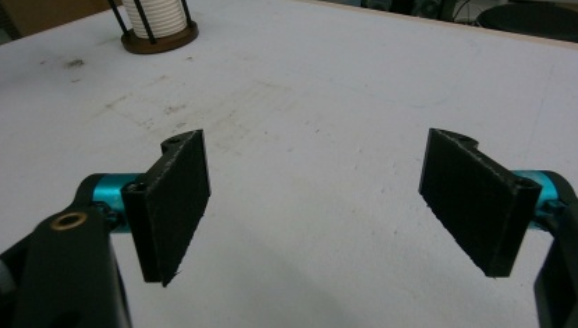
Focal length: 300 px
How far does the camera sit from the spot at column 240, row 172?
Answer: The camera is 9.1 in from the spot at column 240, row 172.
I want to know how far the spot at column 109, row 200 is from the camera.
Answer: It's roughly 3.1 in from the lens.
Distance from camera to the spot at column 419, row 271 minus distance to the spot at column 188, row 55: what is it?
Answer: -8.9 in.
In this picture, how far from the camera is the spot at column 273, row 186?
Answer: About 8.6 in from the camera.
